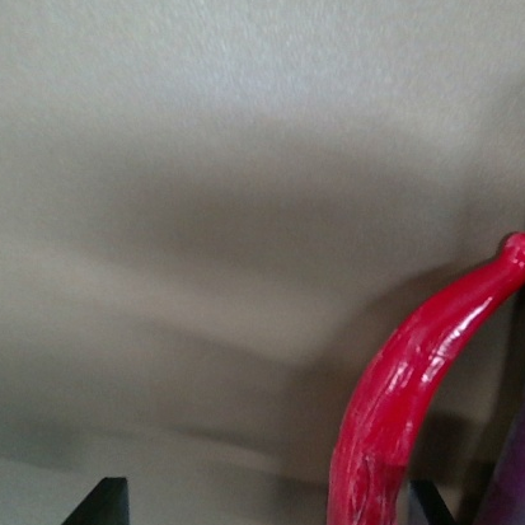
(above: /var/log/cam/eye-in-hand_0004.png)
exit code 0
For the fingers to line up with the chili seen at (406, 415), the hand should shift 4.2 cm right.
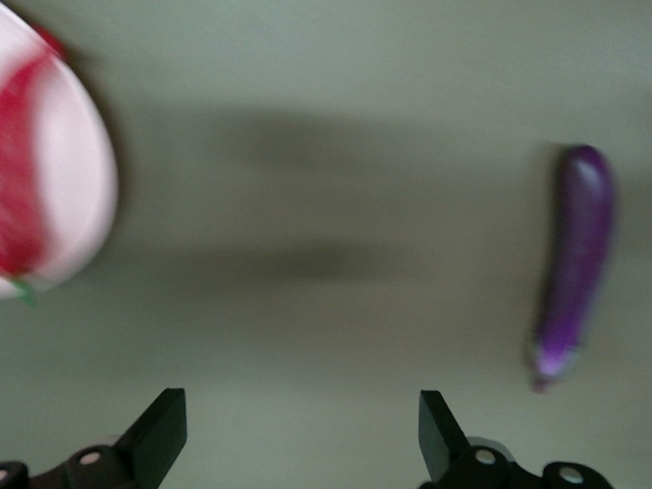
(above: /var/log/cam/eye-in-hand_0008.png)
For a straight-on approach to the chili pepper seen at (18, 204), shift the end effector 19.7 cm left and 8.3 cm up.
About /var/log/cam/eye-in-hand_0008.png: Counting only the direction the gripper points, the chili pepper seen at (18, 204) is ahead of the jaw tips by 10.4 cm.
